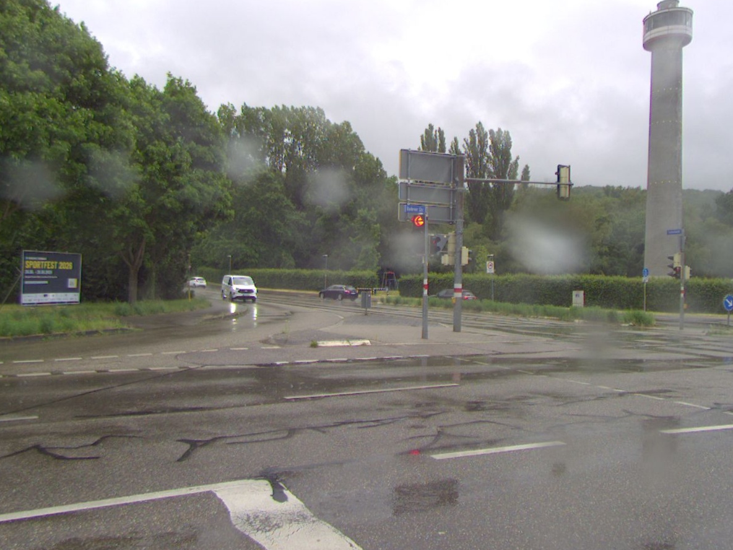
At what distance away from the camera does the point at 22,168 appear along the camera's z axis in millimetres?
22413

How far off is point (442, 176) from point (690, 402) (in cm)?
1463

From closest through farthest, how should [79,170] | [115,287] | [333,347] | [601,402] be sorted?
1. [601,402]
2. [333,347]
3. [79,170]
4. [115,287]

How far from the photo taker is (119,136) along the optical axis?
78.4ft

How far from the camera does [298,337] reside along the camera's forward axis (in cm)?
1492

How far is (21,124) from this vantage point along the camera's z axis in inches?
702

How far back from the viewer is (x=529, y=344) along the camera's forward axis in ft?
52.9

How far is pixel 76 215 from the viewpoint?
2693 cm

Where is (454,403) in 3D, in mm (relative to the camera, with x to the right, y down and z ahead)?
(3055, 4321, 21359)

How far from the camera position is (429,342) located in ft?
51.8

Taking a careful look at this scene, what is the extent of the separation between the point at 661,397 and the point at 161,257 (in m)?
43.0

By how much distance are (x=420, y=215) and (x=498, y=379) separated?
8.76m

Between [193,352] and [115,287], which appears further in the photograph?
[115,287]

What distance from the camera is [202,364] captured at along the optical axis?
11140 millimetres

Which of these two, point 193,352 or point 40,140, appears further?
point 40,140

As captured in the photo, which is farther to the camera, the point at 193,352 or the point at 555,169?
the point at 555,169

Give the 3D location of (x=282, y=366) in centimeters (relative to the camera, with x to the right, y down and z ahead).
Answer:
(-209, 218, 1501)

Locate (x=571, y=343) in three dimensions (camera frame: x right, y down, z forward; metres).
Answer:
(5.46, 1.77, 16.49)

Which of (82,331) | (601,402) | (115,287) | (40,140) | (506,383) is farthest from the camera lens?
(115,287)

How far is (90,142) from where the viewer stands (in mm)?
20229

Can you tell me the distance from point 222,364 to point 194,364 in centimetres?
50

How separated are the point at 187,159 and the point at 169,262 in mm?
13014

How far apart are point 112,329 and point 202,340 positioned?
5.35 meters
